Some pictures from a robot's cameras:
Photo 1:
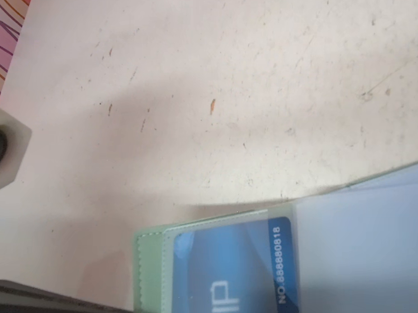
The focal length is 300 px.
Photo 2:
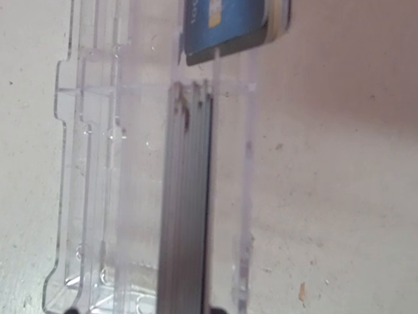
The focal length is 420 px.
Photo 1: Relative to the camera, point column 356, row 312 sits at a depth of 10 centimeters.
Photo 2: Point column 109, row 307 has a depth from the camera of 22 centimeters.
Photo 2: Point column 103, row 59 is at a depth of 22 centimeters.
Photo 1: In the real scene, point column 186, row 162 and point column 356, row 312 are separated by 13 centimeters, point to point.
